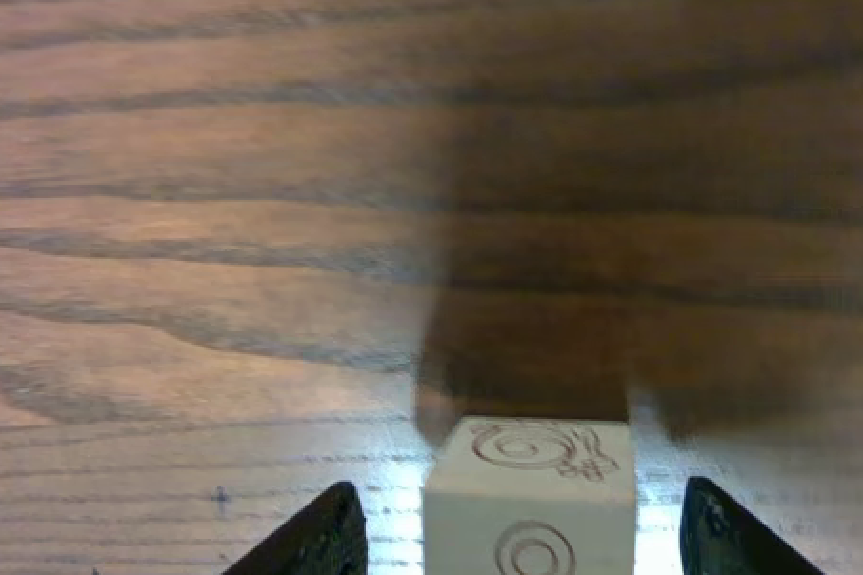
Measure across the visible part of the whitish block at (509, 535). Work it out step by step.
Physical size ≈ 2.9 cm
Edge pixels: (425, 535), (633, 535)
Size in pixels = 633 - 425 = 208 px
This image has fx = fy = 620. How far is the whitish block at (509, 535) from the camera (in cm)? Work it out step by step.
Depth = focal length × physical size / size in pixels = 620 × 2.9 / 208 = 8.6 cm
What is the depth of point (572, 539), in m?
0.084
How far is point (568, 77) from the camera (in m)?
0.103
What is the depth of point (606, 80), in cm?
10.2
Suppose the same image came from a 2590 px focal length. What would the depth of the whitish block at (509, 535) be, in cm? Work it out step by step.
Depth = focal length × physical size / size in pixels = 2590 × 2.9 / 208 = 36.1 cm
